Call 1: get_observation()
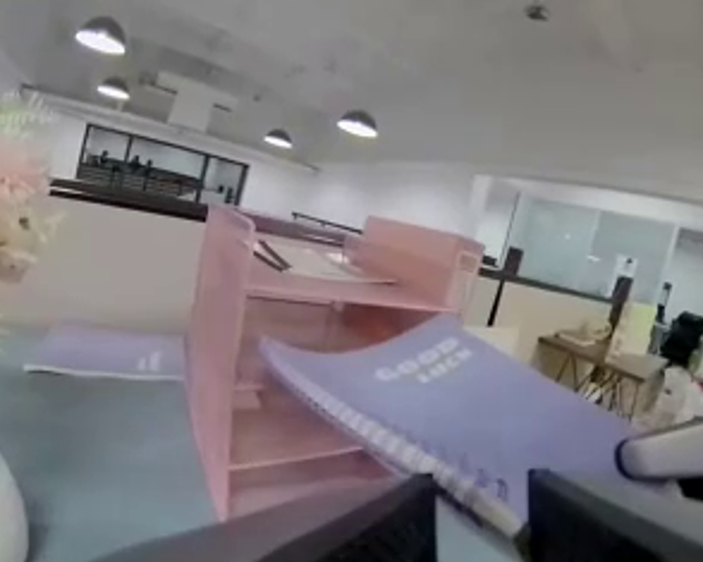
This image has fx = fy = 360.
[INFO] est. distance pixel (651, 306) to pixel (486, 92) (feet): 11.9
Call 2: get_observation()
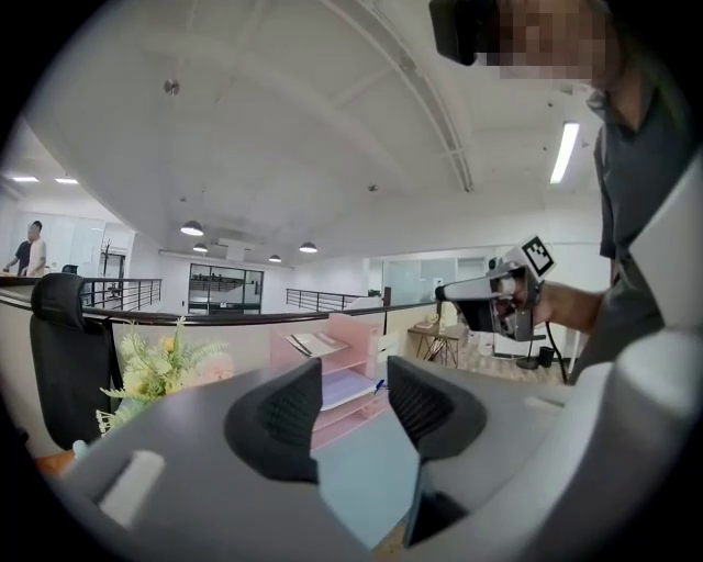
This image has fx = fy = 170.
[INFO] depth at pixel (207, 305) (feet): 16.9
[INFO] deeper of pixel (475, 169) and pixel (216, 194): pixel (216, 194)
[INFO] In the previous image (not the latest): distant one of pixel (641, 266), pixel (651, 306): pixel (641, 266)
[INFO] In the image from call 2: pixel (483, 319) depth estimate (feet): 0.8
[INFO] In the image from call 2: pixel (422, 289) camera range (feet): 17.5
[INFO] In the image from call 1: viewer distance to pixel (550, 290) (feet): 5.5
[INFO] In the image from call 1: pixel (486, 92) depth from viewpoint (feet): 13.6
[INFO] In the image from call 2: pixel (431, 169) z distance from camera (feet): 9.2
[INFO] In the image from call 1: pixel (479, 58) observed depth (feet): 12.9
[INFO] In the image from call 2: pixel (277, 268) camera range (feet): 21.9
